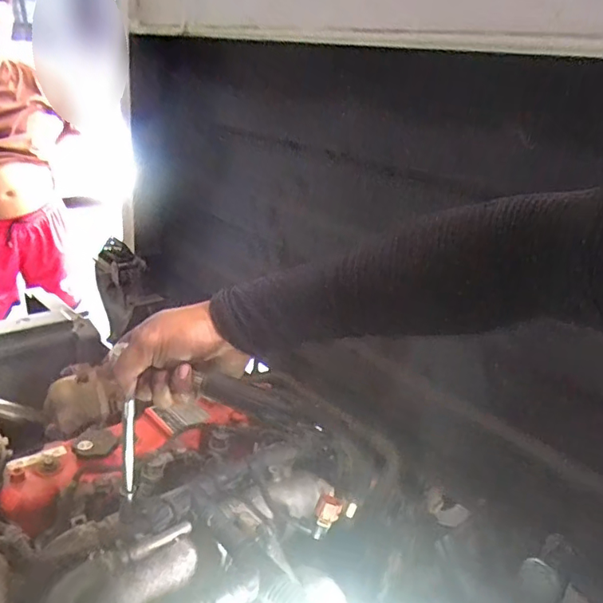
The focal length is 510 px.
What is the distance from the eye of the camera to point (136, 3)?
1.161 m

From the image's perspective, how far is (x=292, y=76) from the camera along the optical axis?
933 millimetres

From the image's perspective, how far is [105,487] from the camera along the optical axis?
61.1cm

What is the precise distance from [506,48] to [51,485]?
0.770 meters

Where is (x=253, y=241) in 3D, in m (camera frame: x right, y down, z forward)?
(-0.121, -0.151, 1.273)

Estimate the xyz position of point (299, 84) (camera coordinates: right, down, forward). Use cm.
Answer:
(-0.4, -40.0, 93.8)

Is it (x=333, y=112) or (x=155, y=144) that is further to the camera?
(x=155, y=144)

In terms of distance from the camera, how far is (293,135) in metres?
1.059

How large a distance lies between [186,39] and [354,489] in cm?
95.3

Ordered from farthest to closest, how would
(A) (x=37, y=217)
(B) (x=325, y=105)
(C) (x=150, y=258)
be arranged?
1. (A) (x=37, y=217)
2. (C) (x=150, y=258)
3. (B) (x=325, y=105)

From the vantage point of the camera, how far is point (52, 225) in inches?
71.38

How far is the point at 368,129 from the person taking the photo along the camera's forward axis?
0.938m

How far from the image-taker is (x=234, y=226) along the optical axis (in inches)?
49.76

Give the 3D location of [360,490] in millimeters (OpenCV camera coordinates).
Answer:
(98, 310, 836)

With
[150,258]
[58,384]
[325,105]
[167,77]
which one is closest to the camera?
[58,384]

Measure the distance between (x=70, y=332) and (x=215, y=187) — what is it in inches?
20.18

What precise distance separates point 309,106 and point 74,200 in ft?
3.937

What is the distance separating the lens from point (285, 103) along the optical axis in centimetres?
100.8

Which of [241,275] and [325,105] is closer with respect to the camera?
[325,105]

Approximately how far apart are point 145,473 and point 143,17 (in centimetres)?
101.4

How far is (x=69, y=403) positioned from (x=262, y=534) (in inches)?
17.40

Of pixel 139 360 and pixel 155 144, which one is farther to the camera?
pixel 155 144

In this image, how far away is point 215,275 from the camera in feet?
4.609
